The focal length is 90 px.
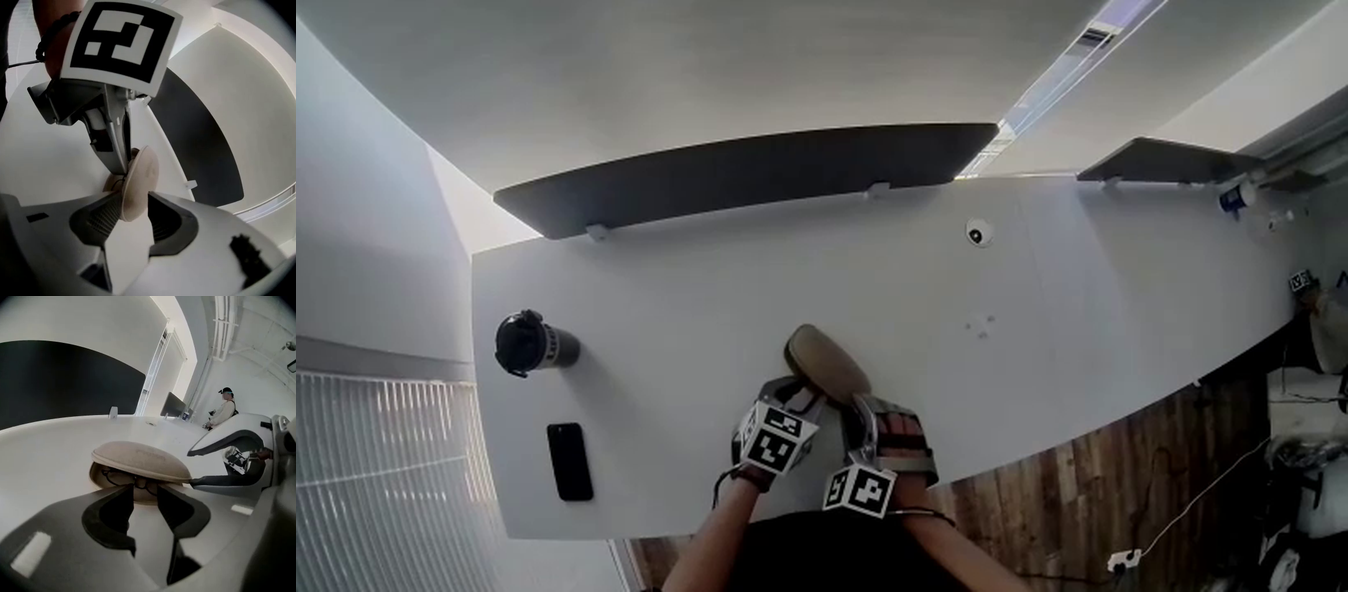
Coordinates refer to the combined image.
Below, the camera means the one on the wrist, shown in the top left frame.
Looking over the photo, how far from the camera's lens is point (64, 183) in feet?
0.331

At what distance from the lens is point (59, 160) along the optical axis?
0.108 m

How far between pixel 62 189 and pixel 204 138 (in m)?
0.481

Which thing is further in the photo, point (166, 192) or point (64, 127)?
point (166, 192)

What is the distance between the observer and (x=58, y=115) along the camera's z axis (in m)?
0.057

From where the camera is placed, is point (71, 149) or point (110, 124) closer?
point (110, 124)

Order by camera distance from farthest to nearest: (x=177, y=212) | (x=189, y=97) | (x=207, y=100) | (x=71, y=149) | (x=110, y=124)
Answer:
(x=207, y=100), (x=189, y=97), (x=71, y=149), (x=110, y=124), (x=177, y=212)

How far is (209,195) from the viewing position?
1.153 feet

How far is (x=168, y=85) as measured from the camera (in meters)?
0.423

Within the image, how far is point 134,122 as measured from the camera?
33.7 cm

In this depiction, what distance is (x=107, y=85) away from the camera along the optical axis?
5.6 centimetres

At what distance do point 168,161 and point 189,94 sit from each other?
0.338 m

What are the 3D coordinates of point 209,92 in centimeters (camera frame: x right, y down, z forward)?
(40.0, -34.7, 45.6)

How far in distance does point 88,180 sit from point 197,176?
1.418 ft

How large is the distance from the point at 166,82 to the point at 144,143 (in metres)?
0.386

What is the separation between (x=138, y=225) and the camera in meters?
0.160

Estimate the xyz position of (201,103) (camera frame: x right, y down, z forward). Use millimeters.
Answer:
(245, -196, 346)
